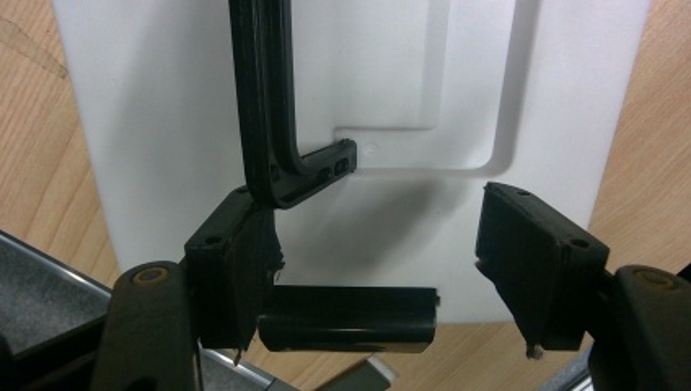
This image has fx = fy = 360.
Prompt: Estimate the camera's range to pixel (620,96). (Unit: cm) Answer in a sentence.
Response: Pixel (620,96) sits about 11.2 cm away.

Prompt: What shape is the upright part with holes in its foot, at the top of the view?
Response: Like a letter L

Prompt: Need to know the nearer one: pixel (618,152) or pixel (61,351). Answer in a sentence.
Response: The closer one is pixel (61,351).

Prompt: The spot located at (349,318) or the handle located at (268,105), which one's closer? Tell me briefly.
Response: The handle, I think.

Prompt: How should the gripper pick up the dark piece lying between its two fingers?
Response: Close the fingers gently on its two ends, keeping it level as it is lifted.

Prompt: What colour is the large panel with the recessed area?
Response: White

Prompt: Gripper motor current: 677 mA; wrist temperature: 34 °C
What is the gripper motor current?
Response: The gripper motor current is 677 mA.

